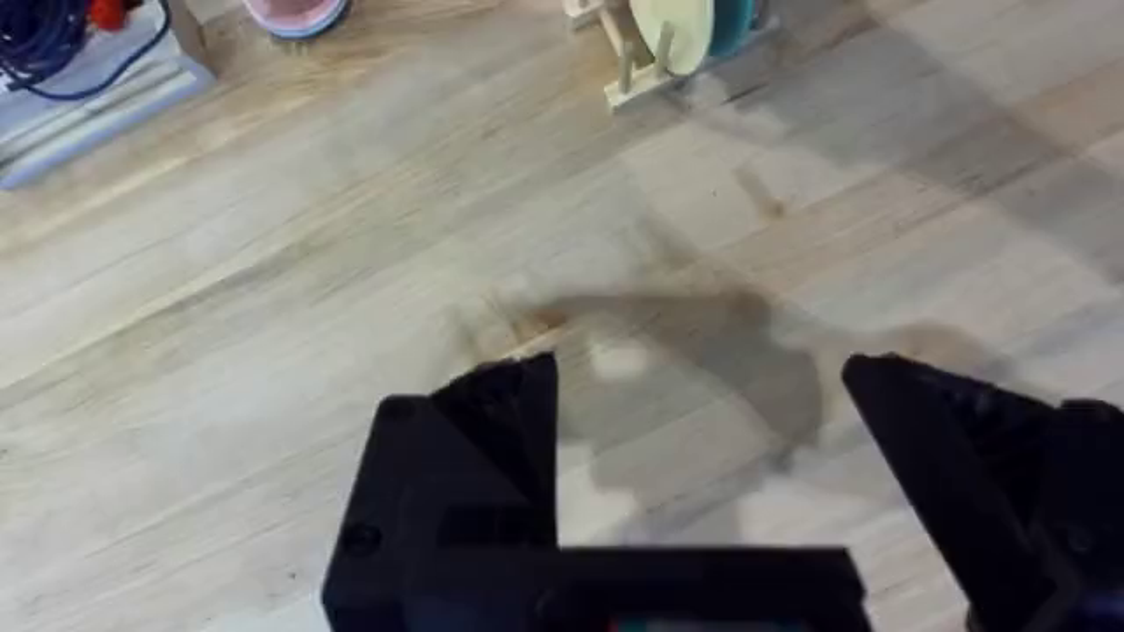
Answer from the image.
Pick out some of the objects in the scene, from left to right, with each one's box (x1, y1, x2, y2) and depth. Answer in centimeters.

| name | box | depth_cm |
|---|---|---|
| white box | [0, 0, 214, 190] | 46.6 |
| wooden dish rack | [562, 0, 780, 112] | 43.6 |

